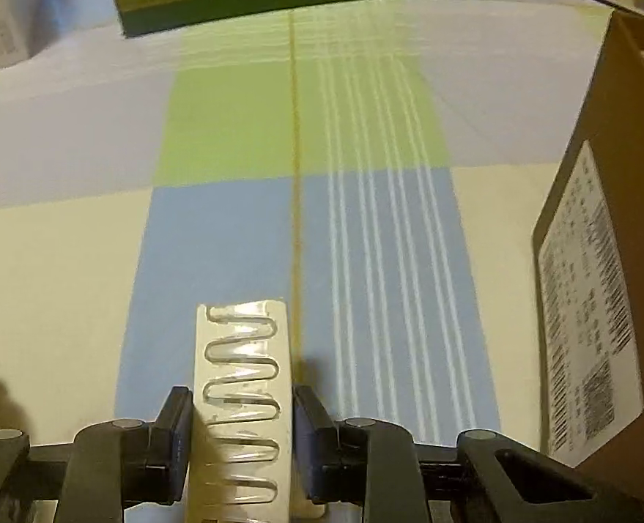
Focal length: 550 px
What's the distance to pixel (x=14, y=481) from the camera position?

2.8 inches

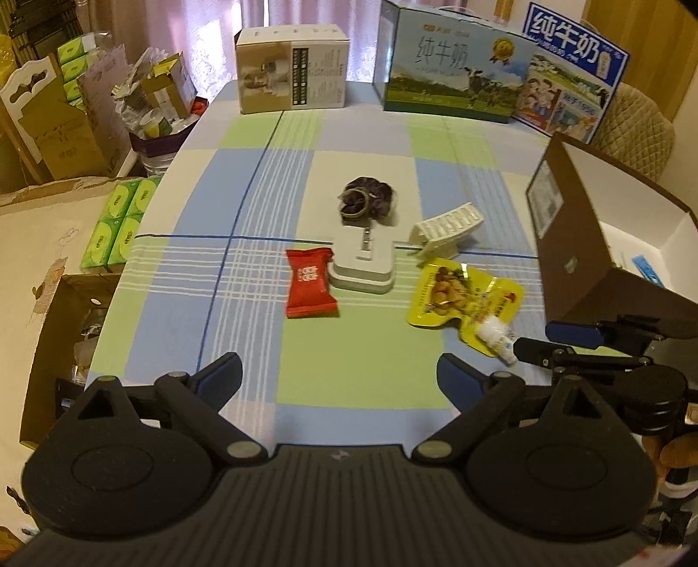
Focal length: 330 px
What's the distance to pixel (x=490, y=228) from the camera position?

15.1 inches

